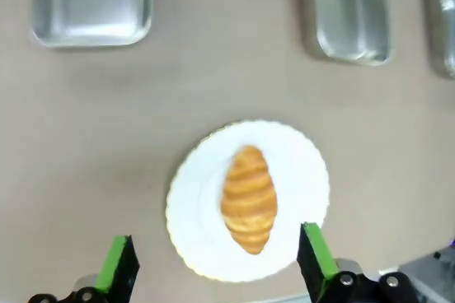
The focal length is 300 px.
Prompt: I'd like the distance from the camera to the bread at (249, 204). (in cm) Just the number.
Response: 34

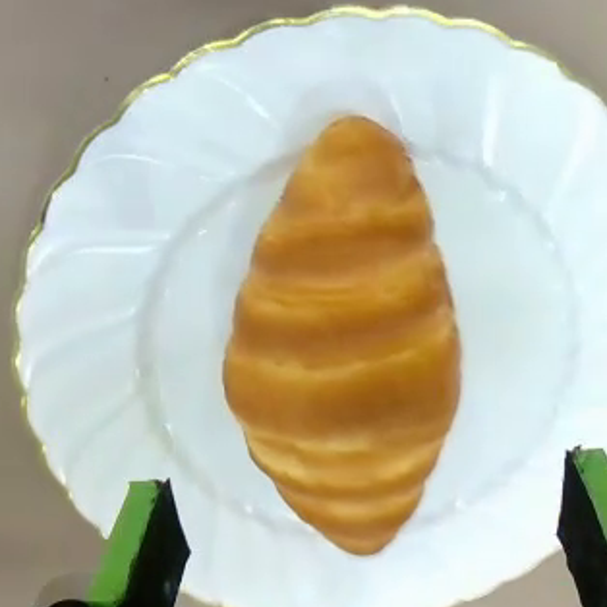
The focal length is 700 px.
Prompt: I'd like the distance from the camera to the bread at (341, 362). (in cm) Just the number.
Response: 18

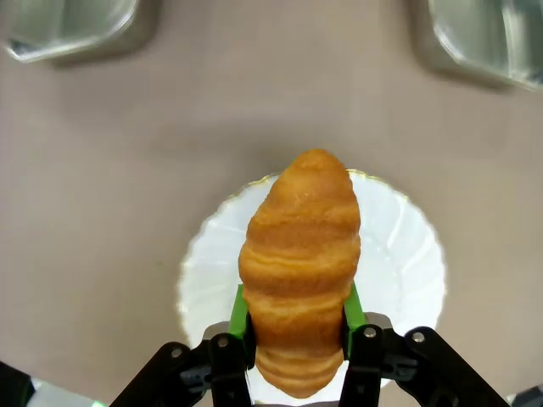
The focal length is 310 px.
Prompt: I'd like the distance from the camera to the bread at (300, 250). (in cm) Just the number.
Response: 11

